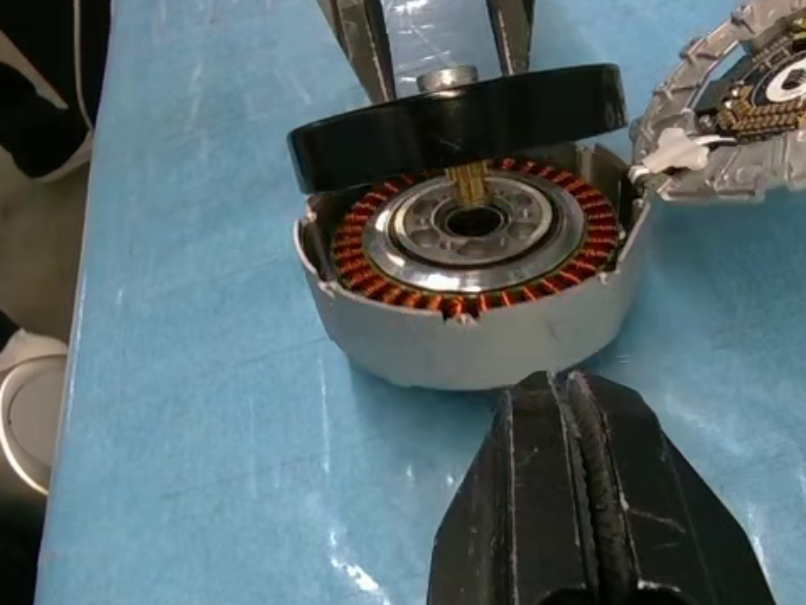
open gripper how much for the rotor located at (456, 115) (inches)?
0.5 in.
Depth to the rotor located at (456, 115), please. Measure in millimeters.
124 mm.
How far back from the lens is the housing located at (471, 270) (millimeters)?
158 mm.
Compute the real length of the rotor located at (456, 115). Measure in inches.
2.8 in.
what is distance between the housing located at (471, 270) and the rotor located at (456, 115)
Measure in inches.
1.7 in.
